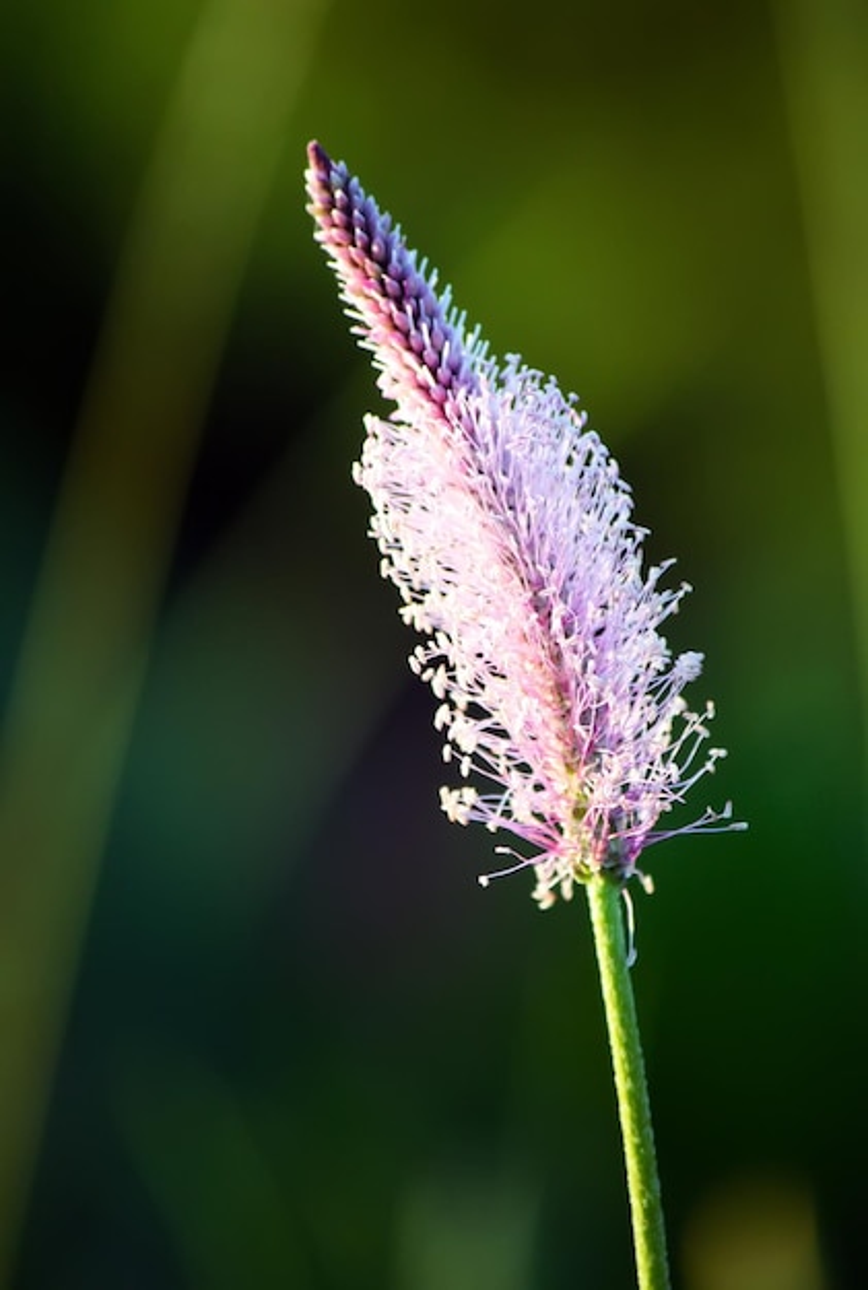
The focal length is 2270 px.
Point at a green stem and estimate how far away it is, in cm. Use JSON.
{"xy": [629, 1084], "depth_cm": 16.0}
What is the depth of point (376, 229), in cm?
16.3
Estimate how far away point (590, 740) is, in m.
0.171
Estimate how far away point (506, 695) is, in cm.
17.3
